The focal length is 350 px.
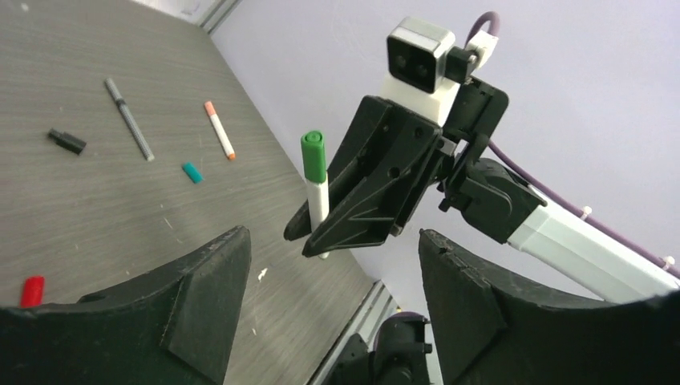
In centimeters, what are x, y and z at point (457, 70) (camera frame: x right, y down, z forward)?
(8.1, -8.6, 23.8)

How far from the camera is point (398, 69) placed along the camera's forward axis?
255 millimetres

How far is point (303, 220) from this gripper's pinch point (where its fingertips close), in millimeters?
84

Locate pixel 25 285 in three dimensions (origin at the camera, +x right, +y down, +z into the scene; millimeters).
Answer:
(-253, 72, 275)

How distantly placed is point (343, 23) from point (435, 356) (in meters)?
0.637

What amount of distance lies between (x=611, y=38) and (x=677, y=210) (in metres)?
0.308

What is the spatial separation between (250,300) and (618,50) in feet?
2.306

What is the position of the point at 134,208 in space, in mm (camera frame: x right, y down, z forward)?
(-236, 16, 395)

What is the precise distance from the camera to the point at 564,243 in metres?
0.329

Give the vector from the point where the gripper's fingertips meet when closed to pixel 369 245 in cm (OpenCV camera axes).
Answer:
(2.5, 2.1, 11.6)

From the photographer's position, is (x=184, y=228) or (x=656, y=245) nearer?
(x=184, y=228)

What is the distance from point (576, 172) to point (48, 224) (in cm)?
75.9

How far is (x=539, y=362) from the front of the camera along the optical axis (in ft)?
0.203

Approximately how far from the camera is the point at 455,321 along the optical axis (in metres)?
0.105

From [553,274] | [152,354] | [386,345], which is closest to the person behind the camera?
[152,354]

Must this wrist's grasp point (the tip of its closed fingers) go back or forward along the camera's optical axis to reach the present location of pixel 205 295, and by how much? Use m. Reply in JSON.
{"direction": "back", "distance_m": 0.048}

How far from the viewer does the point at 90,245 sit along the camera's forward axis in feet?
1.095

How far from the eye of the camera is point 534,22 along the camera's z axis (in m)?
0.604

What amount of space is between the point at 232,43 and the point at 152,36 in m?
0.223

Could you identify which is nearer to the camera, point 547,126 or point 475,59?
point 475,59

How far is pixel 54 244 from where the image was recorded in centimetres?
31.0

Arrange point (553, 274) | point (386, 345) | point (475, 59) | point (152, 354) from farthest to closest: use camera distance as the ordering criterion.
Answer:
1. point (553, 274)
2. point (386, 345)
3. point (475, 59)
4. point (152, 354)

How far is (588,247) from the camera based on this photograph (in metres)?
0.327

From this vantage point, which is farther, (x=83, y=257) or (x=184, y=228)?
(x=184, y=228)

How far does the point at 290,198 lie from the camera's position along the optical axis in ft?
2.242

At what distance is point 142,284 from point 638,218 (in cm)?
76.5

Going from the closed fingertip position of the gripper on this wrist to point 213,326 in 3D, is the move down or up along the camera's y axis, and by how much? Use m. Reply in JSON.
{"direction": "down", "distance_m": 0.023}
